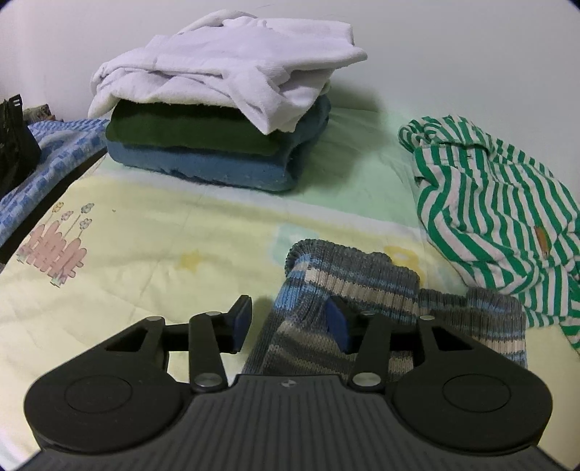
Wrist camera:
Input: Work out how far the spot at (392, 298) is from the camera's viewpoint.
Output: approximately 0.153 m
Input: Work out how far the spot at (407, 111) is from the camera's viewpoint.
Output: approximately 0.343 m
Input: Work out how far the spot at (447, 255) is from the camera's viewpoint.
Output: approximately 0.197 m
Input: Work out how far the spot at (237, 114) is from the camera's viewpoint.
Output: approximately 0.178 m
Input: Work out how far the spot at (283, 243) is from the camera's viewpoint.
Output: approximately 0.212 m
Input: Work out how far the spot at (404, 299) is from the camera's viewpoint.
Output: approximately 0.152 m
